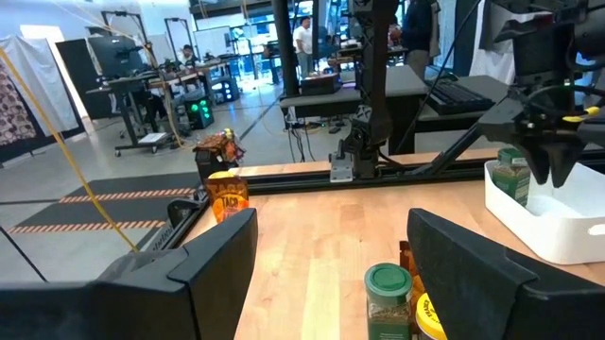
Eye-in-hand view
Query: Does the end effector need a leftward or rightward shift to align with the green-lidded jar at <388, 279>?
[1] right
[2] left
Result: 1
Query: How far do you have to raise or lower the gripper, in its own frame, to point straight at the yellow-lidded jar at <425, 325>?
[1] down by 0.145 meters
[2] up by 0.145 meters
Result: 1
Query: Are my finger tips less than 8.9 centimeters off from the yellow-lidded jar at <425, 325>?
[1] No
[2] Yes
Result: 1
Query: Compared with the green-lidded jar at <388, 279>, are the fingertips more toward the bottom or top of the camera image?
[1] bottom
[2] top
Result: 2
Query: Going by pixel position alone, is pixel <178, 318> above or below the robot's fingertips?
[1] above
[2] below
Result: 2
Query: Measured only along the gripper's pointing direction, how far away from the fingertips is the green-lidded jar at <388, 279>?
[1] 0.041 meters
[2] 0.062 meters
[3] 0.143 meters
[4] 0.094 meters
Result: 3
